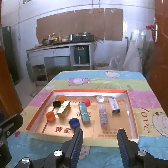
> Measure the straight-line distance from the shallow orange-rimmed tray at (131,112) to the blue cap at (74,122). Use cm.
17.2 centimetres.
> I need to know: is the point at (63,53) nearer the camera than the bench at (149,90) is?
No.
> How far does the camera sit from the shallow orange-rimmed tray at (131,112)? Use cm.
30.4 centimetres.
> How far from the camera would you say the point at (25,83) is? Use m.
2.471 metres.
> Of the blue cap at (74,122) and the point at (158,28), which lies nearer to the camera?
The blue cap at (74,122).
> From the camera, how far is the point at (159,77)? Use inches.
32.3 inches.
